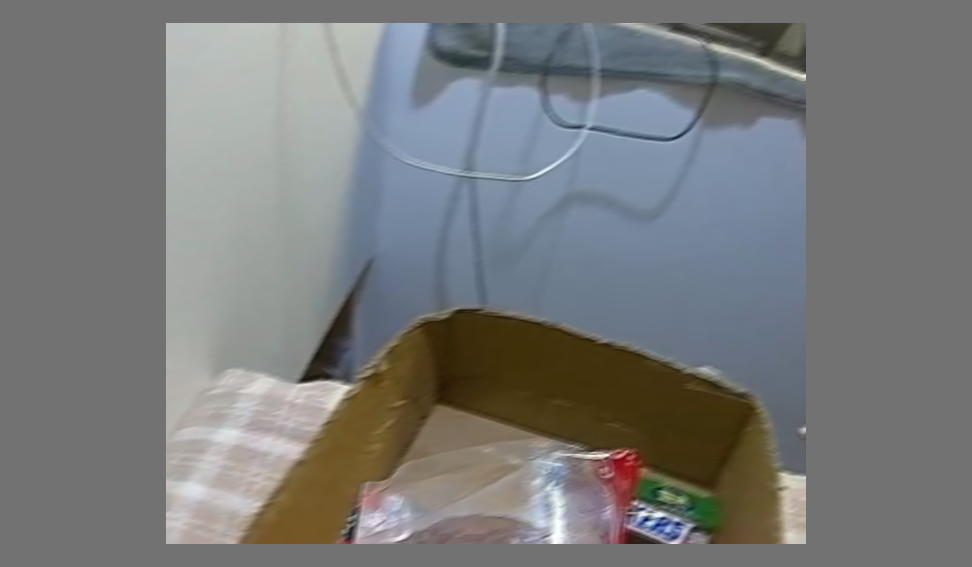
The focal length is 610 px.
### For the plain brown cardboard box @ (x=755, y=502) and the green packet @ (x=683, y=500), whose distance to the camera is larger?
green packet

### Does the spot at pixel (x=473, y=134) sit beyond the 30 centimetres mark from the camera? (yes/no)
yes

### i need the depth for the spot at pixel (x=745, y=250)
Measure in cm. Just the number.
68.4

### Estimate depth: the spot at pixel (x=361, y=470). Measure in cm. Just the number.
24.0

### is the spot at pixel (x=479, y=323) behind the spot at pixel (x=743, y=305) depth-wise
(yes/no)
no

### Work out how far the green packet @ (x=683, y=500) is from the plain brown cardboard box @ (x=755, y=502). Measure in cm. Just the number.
4.9

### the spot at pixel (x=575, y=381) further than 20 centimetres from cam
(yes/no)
yes

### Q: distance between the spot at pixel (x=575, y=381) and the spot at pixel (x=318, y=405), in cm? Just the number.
13.5

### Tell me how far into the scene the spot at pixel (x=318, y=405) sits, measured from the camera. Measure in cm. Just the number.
31.1

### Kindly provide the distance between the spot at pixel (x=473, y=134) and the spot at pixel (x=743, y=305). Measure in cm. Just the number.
38.4

